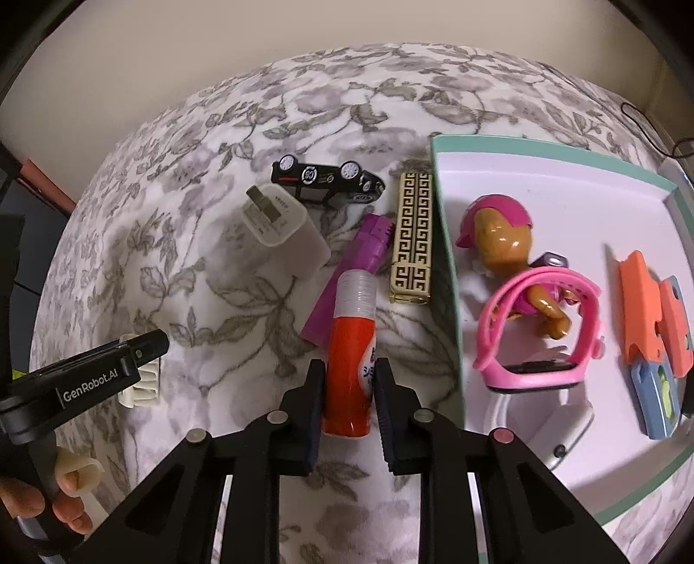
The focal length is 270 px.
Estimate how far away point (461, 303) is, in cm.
12.9
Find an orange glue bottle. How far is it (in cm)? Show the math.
Position in the image: (352, 337)
Opposite edges: (328, 351), (375, 355)
Size in the image = √((375 − 328)² + (355 − 351)²) = 47 px
True size ≈ 2.0 cm
Depth = focal length × true size / size in the image = 270 × 2.0 / 47 = 11.5 cm
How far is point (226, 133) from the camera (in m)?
0.238
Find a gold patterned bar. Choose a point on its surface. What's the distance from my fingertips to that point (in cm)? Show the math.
Where the fingertips would meet: at (347, 371), depth ≈ 12.9 cm
Gold patterned bar: at (410, 271), depth ≈ 12.8 cm
Ahead = object depth − fingertip depth = 12.8 − 12.9 = -0.1 cm
Right of the fingertips ≈ 3.1 cm
Down from the fingertips ≈ -5.0 cm
Distance = √(ahead² + right² + down²) = √((-0.1)² + 3.1² + (-5.0)²) = 5.9 cm
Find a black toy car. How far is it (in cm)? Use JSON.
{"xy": [314, 183], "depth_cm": 14.6}
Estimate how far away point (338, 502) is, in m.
0.110
